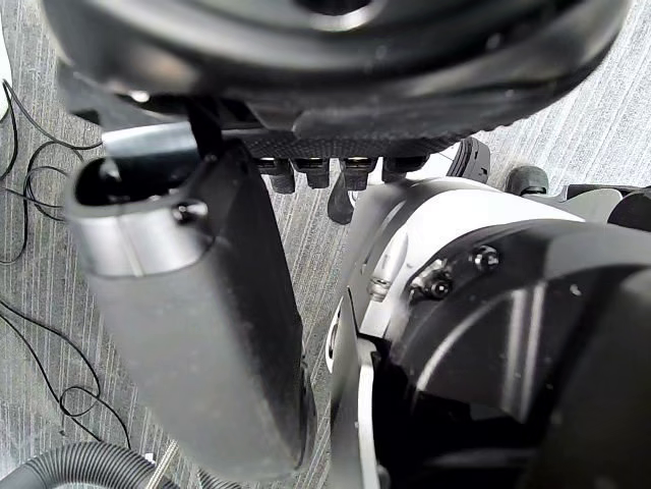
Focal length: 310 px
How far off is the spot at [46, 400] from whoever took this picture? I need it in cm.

85.2 cm

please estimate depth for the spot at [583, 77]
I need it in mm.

53 mm

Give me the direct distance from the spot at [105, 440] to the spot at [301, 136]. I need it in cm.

116.5 cm

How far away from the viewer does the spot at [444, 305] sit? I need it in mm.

81 mm

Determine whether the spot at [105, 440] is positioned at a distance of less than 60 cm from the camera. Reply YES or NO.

NO

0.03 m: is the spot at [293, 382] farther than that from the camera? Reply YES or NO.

YES

